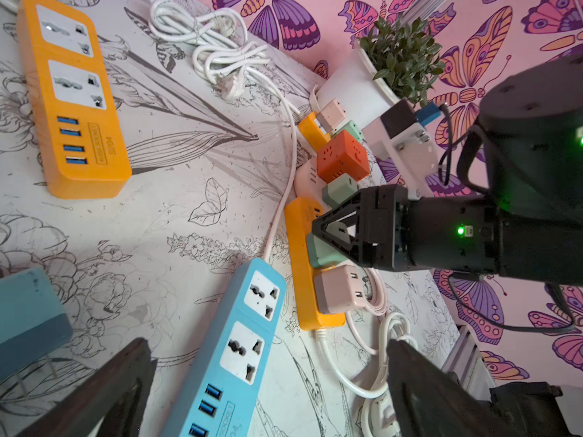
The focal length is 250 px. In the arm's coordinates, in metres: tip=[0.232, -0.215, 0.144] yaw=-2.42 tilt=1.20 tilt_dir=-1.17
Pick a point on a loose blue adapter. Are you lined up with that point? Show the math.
Loose blue adapter: pixel (5, 325)
Going straight down, the gripper lands at: (158, 375)
Error right in the picture ≈ -0.091 m
Error up in the picture ≈ 0.015 m
Picture right, in the arm's axes = (cos(yaw), sin(yaw)) = (cos(-2.42), sin(-2.42)) = (-0.751, -0.661)
Picture up, in the arm's axes = (-sin(yaw), cos(yaw)) = (0.661, -0.751)
Move = error right × picture right + error up × picture up = -0.091 × (-0.751, -0.661) + 0.015 × (0.661, -0.751) = (0.078, 0.049) m
New position = tip + move = (0.232, -0.215) + (0.078, 0.049) = (0.310, -0.166) m
Length of the move = √(0.078² + 0.049²) = 0.092 m
Lined up (within 0.02 m)? 0.092 ≥ 0.02, so no
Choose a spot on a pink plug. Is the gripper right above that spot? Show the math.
Pink plug: pixel (337, 290)
Going straight down, the gripper lands at: (158, 375)
Error right in the picture ≈ 0.145 m
Error up in the picture ≈ 0.074 m
Picture right, in the arm's axes = (cos(yaw), sin(yaw)) = (cos(-2.42), sin(-2.42)) = (-0.751, -0.661)
Picture up, in the arm's axes = (-sin(yaw), cos(yaw)) = (0.661, -0.751)
Move = error right × picture right + error up × picture up = 0.145 × (-0.751, -0.661) + 0.074 × (0.661, -0.751) = (-0.060, -0.151) m
New position = tip + move = (0.232, -0.215) + (-0.060, -0.151) = (0.172, -0.366) m
Length of the move = √((-0.060)² + (-0.151)²) = 0.162 m
Lined up (within 0.02 m)? 0.162 ≥ 0.02, so no
